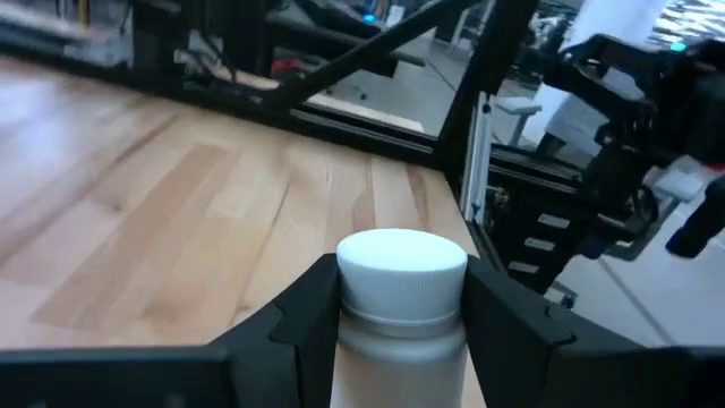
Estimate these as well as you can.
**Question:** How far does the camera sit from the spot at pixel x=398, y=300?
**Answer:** Roughly 0.086 m from the viewpoint.

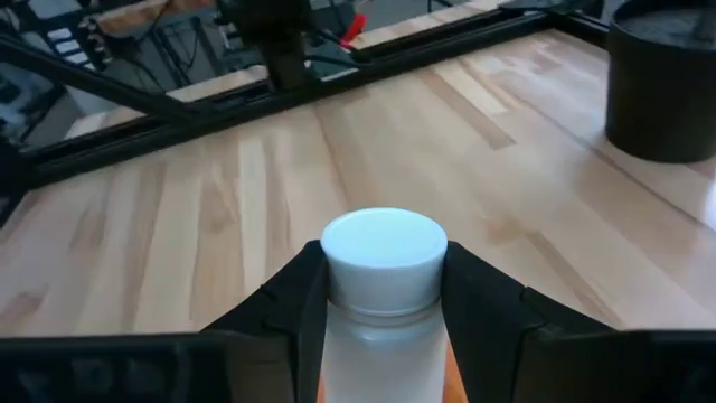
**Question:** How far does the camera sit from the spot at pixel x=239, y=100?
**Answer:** Roughly 0.478 m from the viewpoint.

